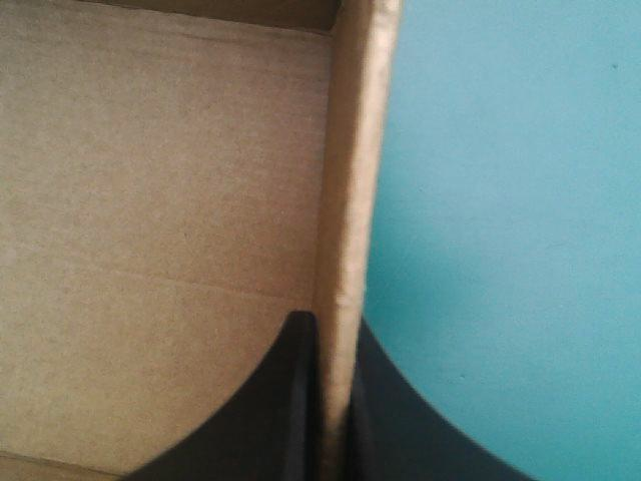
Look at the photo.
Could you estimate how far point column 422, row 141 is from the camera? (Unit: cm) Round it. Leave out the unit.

18

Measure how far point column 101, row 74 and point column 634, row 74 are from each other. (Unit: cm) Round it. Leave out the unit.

18

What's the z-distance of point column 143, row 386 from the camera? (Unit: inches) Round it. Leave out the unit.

7

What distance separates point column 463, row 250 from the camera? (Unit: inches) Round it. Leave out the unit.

7

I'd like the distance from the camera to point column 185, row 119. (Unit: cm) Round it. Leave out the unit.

17

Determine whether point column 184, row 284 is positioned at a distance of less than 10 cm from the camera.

No.

